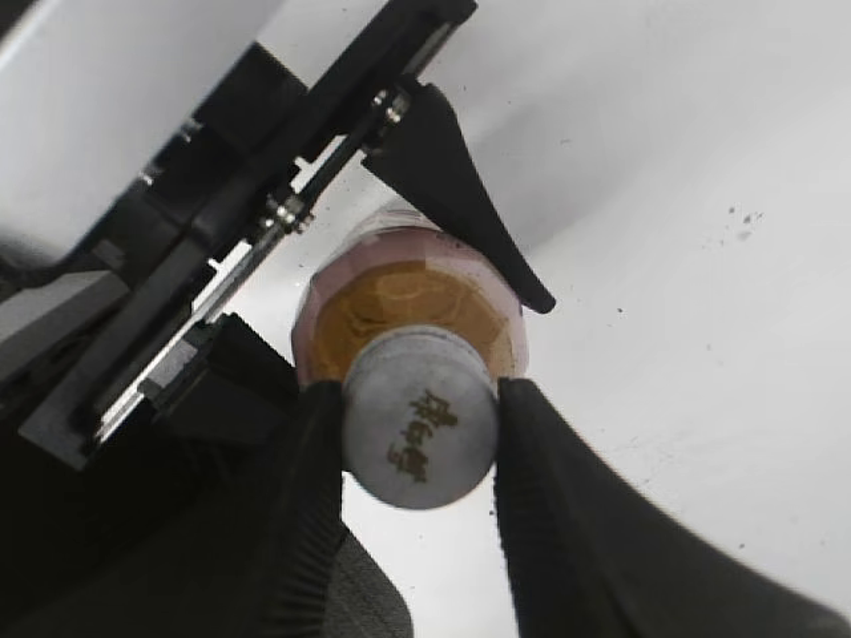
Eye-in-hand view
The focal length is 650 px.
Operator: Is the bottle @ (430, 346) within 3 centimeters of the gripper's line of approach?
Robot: Yes
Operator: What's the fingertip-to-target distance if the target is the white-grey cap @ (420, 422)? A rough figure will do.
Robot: About 0.01 meters
